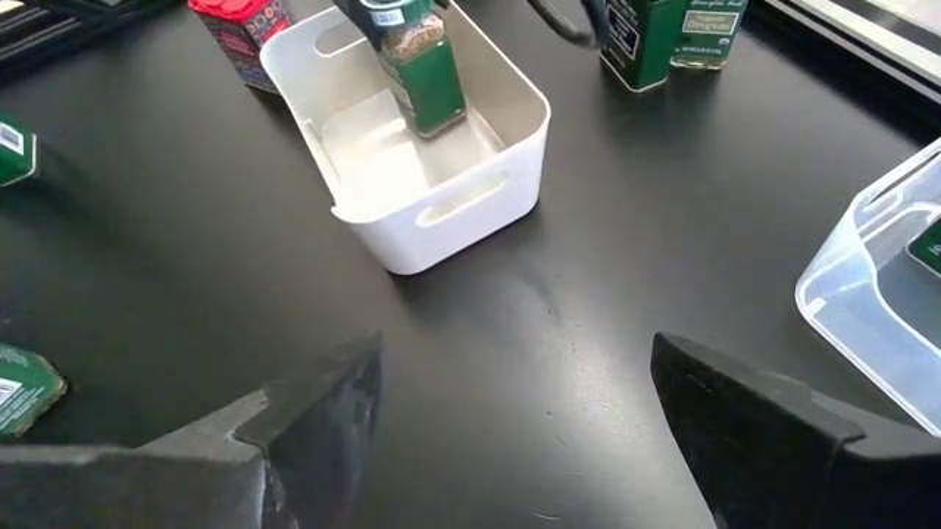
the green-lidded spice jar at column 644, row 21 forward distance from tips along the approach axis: 26.8 centimetres
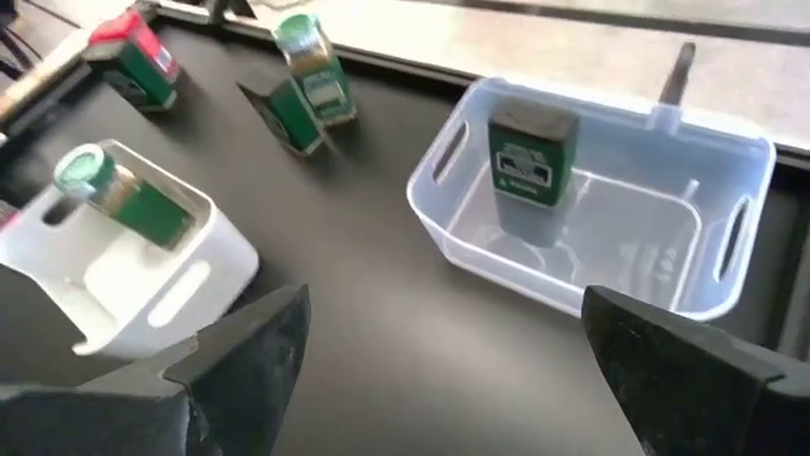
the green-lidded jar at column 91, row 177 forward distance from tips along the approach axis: 21.9 centimetres
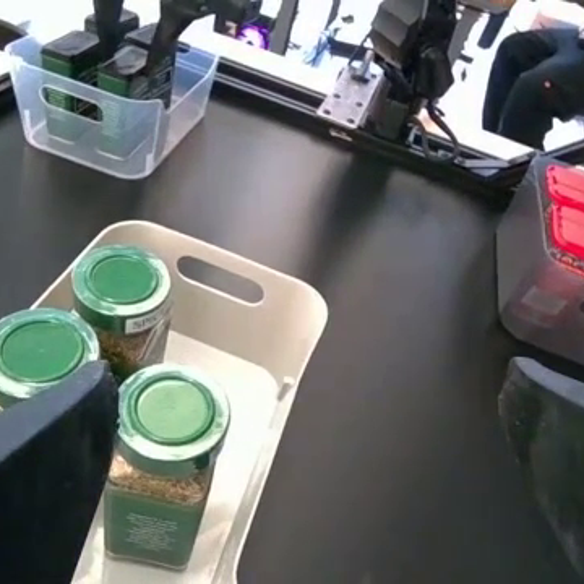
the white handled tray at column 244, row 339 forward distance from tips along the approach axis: 21.9 centimetres
